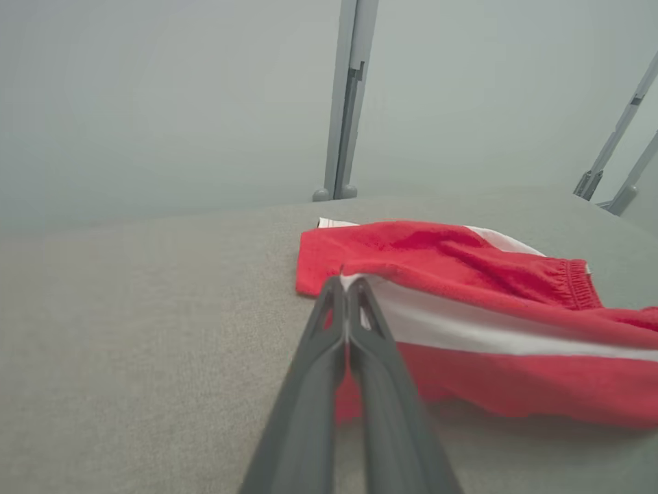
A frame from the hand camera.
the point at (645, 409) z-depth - 0.193 m
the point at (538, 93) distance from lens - 0.864 m
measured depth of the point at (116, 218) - 0.636 m
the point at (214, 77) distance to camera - 0.577 m
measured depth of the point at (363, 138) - 0.768 m
